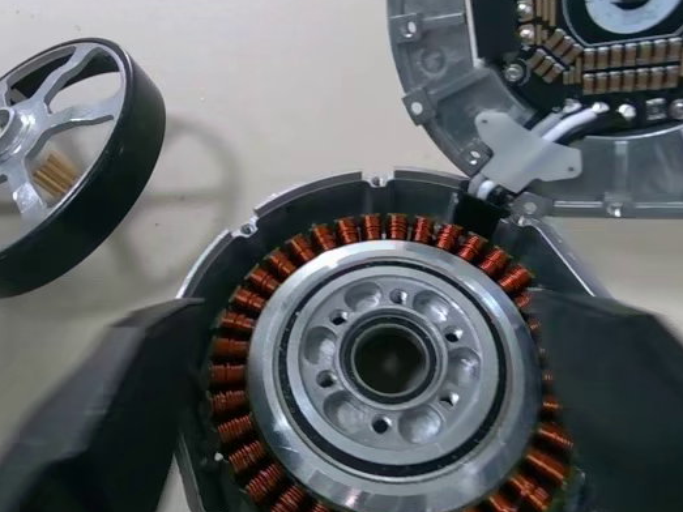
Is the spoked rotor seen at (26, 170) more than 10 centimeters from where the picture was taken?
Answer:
Yes
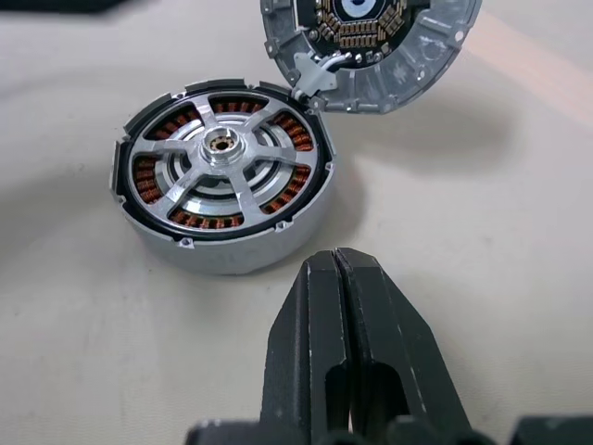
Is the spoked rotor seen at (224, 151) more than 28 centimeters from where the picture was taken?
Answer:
No
